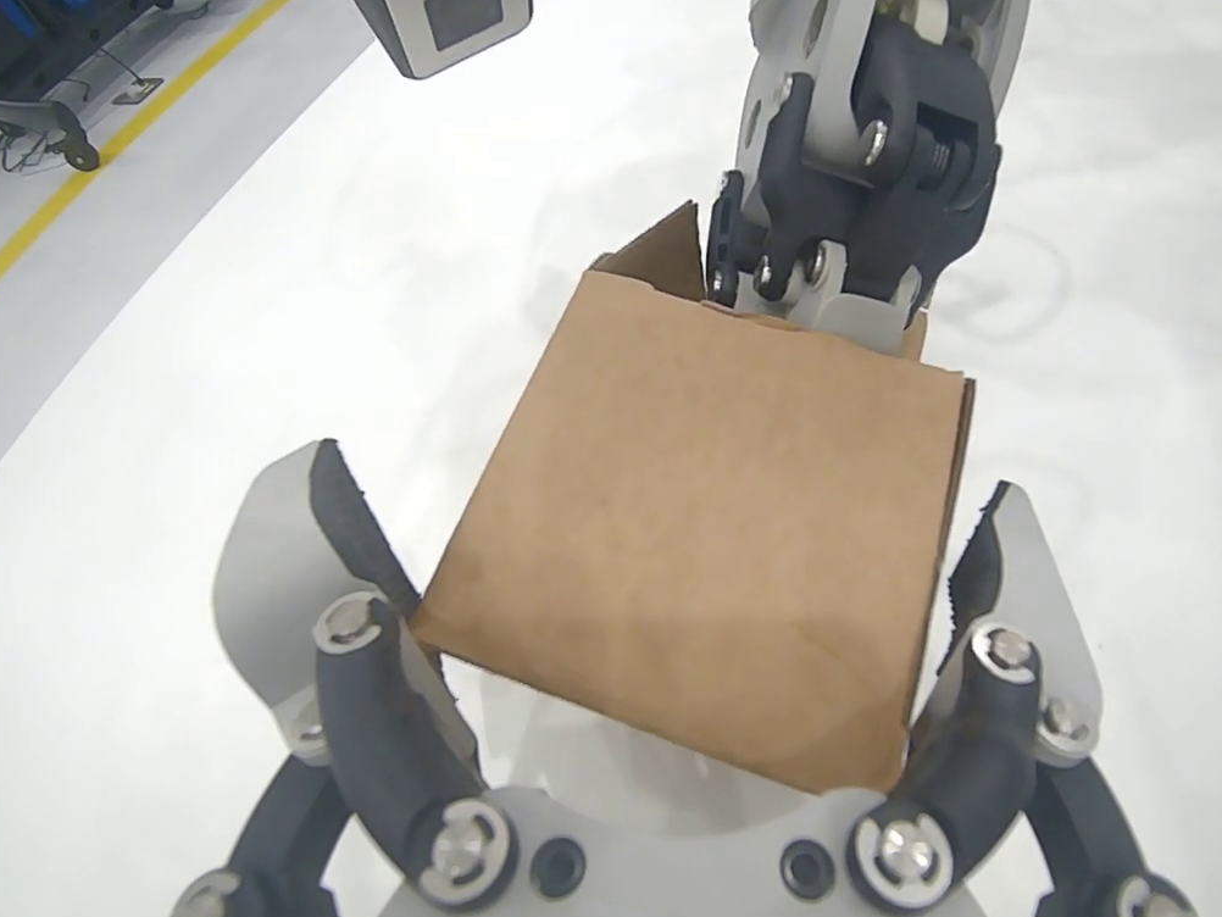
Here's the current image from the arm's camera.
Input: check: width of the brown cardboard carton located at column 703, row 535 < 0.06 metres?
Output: No.
